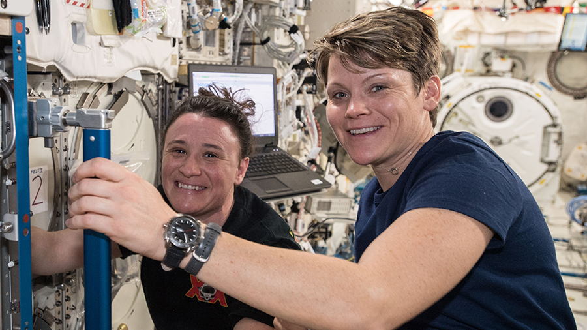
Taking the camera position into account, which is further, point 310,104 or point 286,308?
point 310,104

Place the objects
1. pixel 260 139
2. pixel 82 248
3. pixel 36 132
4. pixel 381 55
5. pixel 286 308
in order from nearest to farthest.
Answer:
1. pixel 286 308
2. pixel 36 132
3. pixel 381 55
4. pixel 82 248
5. pixel 260 139

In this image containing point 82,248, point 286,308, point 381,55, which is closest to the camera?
point 286,308

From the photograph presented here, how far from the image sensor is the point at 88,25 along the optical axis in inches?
64.0

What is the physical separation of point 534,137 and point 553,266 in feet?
18.3

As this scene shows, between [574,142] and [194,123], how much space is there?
25.0ft

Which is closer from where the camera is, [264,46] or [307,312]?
[307,312]

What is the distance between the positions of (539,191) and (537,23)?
227cm

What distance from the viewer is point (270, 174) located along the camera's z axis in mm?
2396

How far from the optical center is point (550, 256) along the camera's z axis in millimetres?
1102

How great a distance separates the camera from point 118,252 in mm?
1563

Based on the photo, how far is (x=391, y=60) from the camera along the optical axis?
1.19m

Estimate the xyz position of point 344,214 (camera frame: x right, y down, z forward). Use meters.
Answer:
(0.35, 0.34, 3.17)

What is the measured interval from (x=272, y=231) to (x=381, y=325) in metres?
0.65

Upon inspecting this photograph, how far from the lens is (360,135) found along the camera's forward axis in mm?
1296

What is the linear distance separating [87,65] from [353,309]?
1.31 meters

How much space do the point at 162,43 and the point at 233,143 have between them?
2.67 feet

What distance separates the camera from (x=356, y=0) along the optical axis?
3260 mm

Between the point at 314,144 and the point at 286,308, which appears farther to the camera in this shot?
the point at 314,144

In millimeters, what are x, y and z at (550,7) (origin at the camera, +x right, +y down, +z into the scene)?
(3377, -2067, 6078)

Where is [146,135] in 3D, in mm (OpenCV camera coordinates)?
(-681, -137, 2145)

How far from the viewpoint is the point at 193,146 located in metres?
1.46

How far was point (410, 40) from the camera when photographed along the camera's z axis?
1.22 metres
